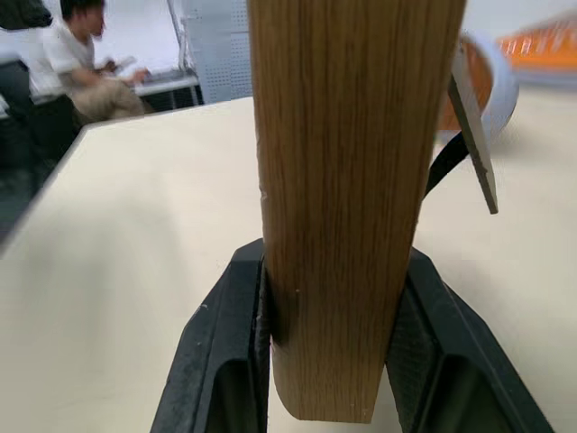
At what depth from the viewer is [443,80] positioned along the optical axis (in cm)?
5.4

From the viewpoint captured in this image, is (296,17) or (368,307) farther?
(368,307)

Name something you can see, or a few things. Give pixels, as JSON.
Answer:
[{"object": "person", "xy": [77, 63]}, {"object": "prop leg", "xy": [471, 126]}]

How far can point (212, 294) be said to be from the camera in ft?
0.226

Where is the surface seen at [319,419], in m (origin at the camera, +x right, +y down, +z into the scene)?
(0.010, 0.057, 0.099)

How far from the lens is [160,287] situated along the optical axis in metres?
0.213

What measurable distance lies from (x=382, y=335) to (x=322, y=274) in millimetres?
21

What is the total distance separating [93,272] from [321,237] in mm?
218

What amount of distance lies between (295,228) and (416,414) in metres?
0.041

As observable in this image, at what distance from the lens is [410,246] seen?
2.55 inches

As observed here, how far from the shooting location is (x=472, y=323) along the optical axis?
6.2cm

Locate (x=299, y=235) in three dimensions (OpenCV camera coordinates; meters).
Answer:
(0.003, 0.004, 0.065)

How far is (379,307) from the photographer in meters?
0.071

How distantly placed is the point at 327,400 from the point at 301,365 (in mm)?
16

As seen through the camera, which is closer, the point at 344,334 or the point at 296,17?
the point at 296,17

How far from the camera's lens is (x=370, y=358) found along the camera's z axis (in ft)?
0.264

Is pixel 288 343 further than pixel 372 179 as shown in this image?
Yes

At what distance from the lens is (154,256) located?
0.241 metres
